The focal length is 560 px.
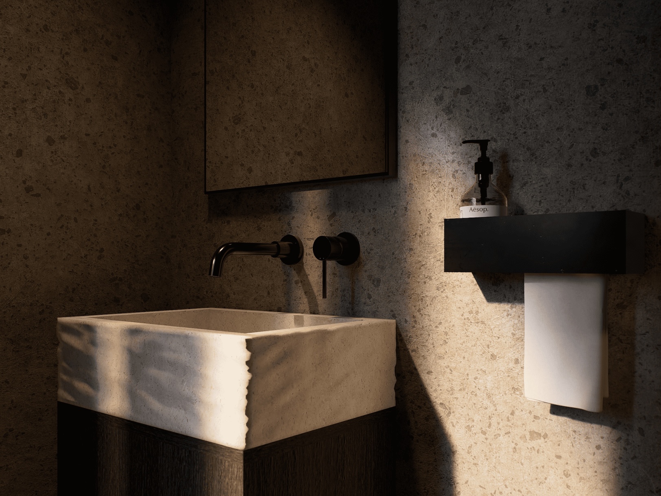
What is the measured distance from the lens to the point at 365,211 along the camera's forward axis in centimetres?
123

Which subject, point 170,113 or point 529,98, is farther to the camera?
point 170,113

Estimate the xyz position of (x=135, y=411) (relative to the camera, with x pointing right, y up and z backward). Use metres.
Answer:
(-0.36, -0.31, -1.06)

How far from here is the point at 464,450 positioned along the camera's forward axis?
1066 mm

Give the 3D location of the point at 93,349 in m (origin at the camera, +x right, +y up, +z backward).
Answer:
(-0.48, -0.20, -1.14)

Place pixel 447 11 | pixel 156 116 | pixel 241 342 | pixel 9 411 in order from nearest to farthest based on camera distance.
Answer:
pixel 241 342 → pixel 447 11 → pixel 9 411 → pixel 156 116

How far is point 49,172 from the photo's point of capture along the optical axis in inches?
56.5

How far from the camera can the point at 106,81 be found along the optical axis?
5.10ft

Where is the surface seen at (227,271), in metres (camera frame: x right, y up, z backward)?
(-0.28, -0.06, -1.53)

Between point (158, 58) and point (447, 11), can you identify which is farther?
point (158, 58)

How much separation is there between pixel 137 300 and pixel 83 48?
69cm

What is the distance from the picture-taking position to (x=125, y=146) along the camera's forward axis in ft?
5.24

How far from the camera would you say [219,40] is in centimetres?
153

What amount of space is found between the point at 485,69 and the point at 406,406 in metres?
0.69

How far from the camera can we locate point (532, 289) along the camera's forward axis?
3.04ft

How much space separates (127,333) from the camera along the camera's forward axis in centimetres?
106

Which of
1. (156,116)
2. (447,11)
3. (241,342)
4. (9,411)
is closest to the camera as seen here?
(241,342)

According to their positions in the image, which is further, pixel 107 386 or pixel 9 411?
pixel 9 411

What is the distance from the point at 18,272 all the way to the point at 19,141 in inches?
12.5

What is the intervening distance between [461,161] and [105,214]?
99 cm

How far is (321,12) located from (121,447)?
40.4 inches

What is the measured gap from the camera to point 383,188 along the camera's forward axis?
121 cm

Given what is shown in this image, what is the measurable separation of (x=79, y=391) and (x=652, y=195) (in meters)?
1.14
